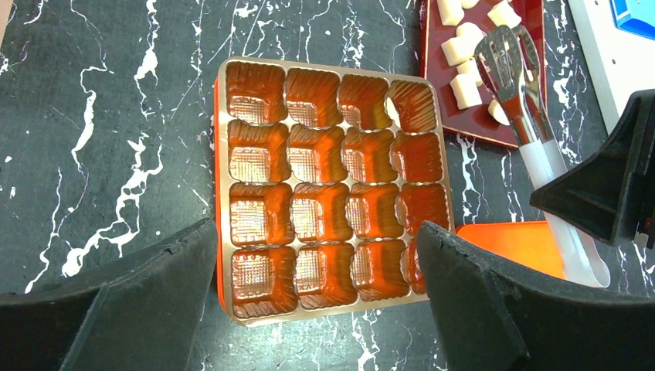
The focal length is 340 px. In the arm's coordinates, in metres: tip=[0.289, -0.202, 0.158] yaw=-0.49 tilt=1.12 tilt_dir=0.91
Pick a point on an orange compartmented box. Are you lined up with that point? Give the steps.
Orange compartmented box: at (333, 185)
Spot straight below the gripper: (276, 239)
Error right in the image ≈ 0.043 m
Error up in the image ≈ 0.041 m
Image right, in the arm's axes = (cos(yaw), sin(yaw)) = (cos(-0.49), sin(-0.49)) = (0.882, -0.471)
Image up, in the arm's axes = (-sin(yaw), cos(yaw)) = (0.471, 0.882)
Move = error right × image right + error up × image up = 0.043 × (0.882, -0.471) + 0.041 × (0.471, 0.882) = (0.057, 0.016) m
New position = tip + move = (0.289, -0.202) + (0.057, 0.016) = (0.346, -0.186) m
Distance to move = √(0.057² + 0.016²) = 0.059 m
Lined up (within 0.02 m)? 0.059 ≥ 0.02, so no
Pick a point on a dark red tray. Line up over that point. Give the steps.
Dark red tray: at (471, 121)
Spot straight below the gripper: (276, 239)
Error right in the image ≈ 0.225 m
Error up in the image ≈ 0.136 m
Image right, in the arm's axes = (cos(yaw), sin(yaw)) = (cos(-0.49), sin(-0.49)) = (0.882, -0.471)
Image up, in the arm's axes = (-sin(yaw), cos(yaw)) = (0.471, 0.882)
Move = error right × image right + error up × image up = 0.225 × (0.882, -0.471) + 0.136 × (0.471, 0.882) = (0.263, 0.014) m
New position = tip + move = (0.289, -0.202) + (0.263, 0.014) = (0.552, -0.188) m
Distance to move = √(0.263² + 0.014²) = 0.263 m
Lined up already (within 0.02 m)? 0.263 ≥ 0.02, so no
